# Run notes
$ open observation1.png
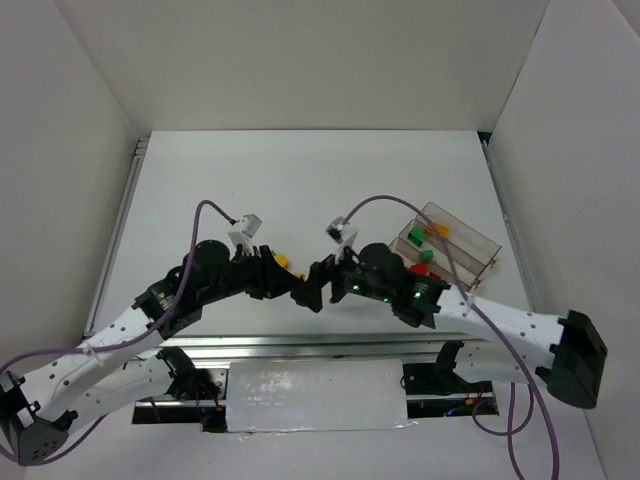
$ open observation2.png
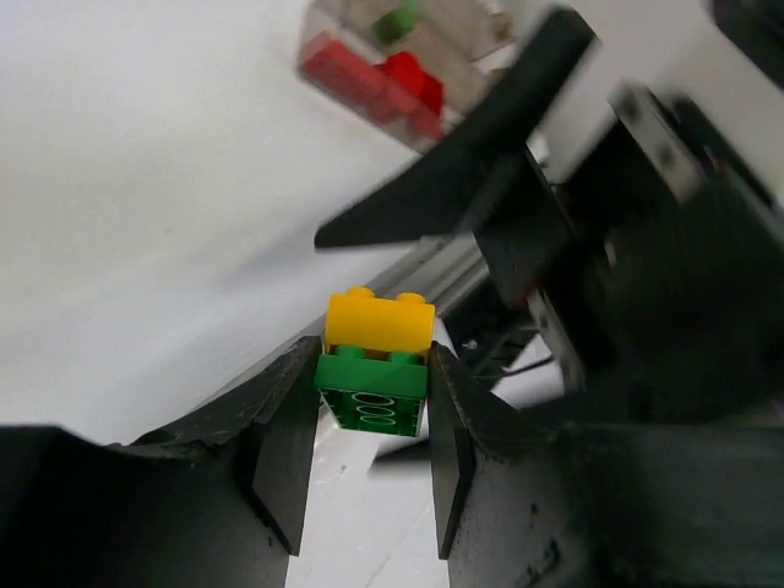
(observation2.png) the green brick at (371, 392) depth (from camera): 135 mm
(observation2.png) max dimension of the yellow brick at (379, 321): 32 mm
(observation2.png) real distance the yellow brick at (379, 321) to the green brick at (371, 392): 21 mm
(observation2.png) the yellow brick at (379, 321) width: 16 mm
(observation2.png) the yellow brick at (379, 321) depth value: 144 mm
